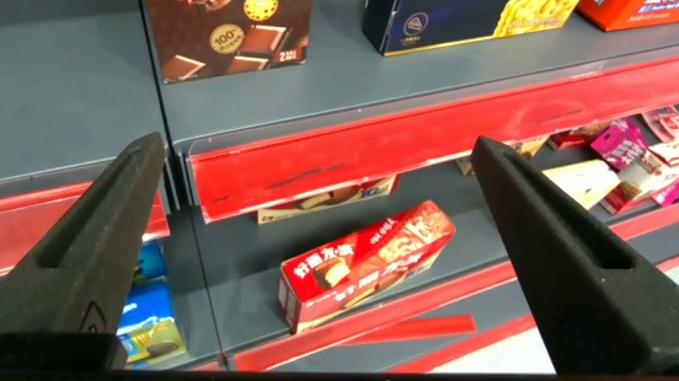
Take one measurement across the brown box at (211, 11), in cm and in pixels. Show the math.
Actual span ≈ 8.0 cm
Endpoints: (146, 11), (309, 11)
Span in the image = 309 − 146 = 163 px
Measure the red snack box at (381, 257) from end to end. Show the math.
Actual span ≈ 24.1 cm
Endpoints: (279, 302), (454, 227)
Span in the image = √((454 − 279)² + (302 − 227)²) = 190 px
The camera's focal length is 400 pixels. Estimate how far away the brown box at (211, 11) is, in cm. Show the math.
Distance from the camera = focal length × actual span / span in the image = 400 × 8.0 / 163 = 19.6 cm
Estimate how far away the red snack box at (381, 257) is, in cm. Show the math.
Distance from the camera = focal length × actual span / span in the image = 400 × 24.1 / 190 = 50.7 cm
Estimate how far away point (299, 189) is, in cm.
20.9
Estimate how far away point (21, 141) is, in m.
0.193
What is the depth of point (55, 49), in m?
0.233
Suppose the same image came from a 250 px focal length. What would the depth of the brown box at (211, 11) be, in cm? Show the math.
Distance from the camera = focal length × actual span / span in the image = 250 × 8.0 / 163 = 12.3 cm
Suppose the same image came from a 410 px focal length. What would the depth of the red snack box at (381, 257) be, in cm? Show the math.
Distance from the camera = focal length × actual span / span in the image = 410 × 24.1 / 190 = 52.0 cm
